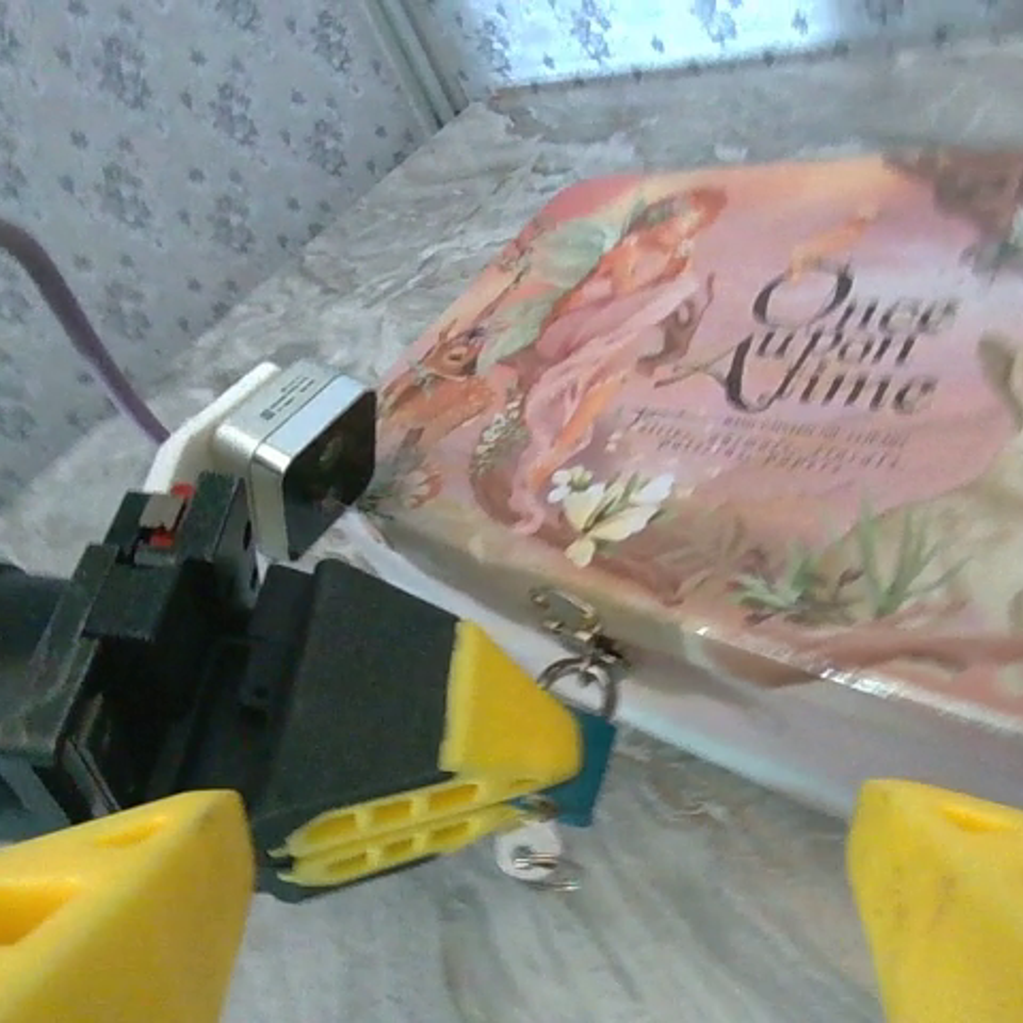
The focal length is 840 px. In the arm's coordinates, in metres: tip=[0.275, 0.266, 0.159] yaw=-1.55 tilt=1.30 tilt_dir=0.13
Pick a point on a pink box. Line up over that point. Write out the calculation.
Pink box: at (857, 427)
Spot straight below the gripper: (687, 990)
Offset right in the image ≈ 0.057 m
Offset up in the image ≈ 0.109 m
Image right, in the arm's axes = (cos(yaw), sin(yaw)) = (cos(-1.55), sin(-1.55)) = (0.021, -1.000)
Image up, in the arm's axes = (-sin(yaw), cos(yaw)) = (1.000, 0.021)
Move = offset right × image right + offset up × image up = 0.057 × (0.021, -1.000) + 0.109 × (1.000, 0.021) = (0.110, -0.055) m
Target = tip + move = (0.275, 0.266) + (0.110, -0.055) = (0.385, 0.211) m
Distance to move = √(0.110² + (-0.055)²) = 0.123 m
Already lined up (within 0.02 m)? 0.123 ≥ 0.02, so no
